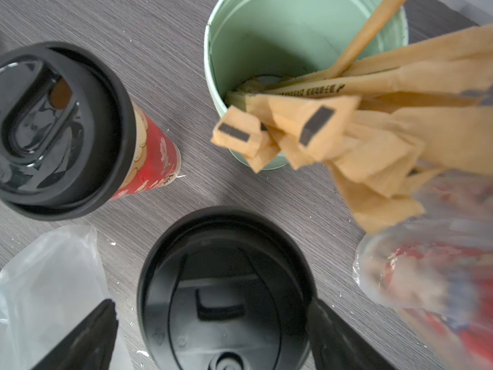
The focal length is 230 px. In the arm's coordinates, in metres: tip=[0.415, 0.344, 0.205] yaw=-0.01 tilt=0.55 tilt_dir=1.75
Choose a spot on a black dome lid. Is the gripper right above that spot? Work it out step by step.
Black dome lid: pixel (225, 292)
Spot straight below the gripper: (217, 307)
Offset right in the image ≈ 0.003 m
Offset up in the image ≈ 0.006 m
Image right, in the arm's axes = (cos(yaw), sin(yaw)) = (cos(-0.01), sin(-0.01)) = (1.000, -0.010)
Image up, in the arm's axes = (-sin(yaw), cos(yaw)) = (0.010, 1.000)
Move = offset right × image right + offset up × image up = 0.003 × (1.000, -0.010) + 0.006 × (0.010, 1.000) = (0.003, 0.006) m
Goal = tip + move = (0.415, 0.344) + (0.003, 0.006) = (0.418, 0.350) m
Distance to move = √(0.003² + 0.006²) = 0.007 m
Lined up (within 0.02 m)? 0.007 < 0.02, so yes
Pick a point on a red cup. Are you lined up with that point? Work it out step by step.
Red cup: pixel (149, 159)
Spot straight below the gripper: (217, 307)
Offset right in the image ≈ -0.054 m
Offset up in the image ≈ 0.068 m
Image right, in the arm's axes = (cos(yaw), sin(yaw)) = (cos(-0.01), sin(-0.01)) = (1.000, -0.010)
Image up, in the arm's axes = (-sin(yaw), cos(yaw)) = (0.010, 1.000)
Move = offset right × image right + offset up × image up = -0.054 × (1.000, -0.010) + 0.068 × (0.010, 1.000) = (-0.053, 0.069) m
Goal = tip + move = (0.415, 0.344) + (-0.053, 0.069) = (0.362, 0.413) m
Distance to move = √((-0.053)² + 0.069²) = 0.087 m
Lined up (within 0.02 m)? 0.087 ≥ 0.02, so no
